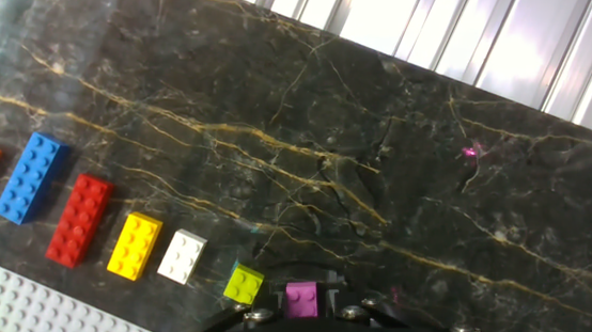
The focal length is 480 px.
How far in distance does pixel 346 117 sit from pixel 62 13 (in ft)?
0.536

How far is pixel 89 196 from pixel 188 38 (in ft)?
0.324

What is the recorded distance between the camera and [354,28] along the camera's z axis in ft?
0.862

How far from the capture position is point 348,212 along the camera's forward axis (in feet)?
0.861

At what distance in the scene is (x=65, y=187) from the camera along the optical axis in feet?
0.879

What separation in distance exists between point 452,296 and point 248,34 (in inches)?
7.11

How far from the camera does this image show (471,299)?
26.0cm

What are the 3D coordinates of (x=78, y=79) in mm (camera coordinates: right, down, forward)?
(-117, -47, 267)

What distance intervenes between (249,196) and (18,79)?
0.458 ft

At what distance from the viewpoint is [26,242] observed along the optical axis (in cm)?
27.0

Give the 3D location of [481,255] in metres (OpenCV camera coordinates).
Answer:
(0.101, 0.049, 0.260)

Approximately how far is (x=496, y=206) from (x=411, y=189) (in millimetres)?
47

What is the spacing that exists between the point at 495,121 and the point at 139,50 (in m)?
0.196

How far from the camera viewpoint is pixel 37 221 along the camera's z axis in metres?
0.269

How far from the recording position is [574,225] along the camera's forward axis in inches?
10.14

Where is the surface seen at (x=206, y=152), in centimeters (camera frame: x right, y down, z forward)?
(-4.9, -0.8, 26.5)

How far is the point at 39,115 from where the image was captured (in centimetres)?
26.8

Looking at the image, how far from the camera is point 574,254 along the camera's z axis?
0.258m
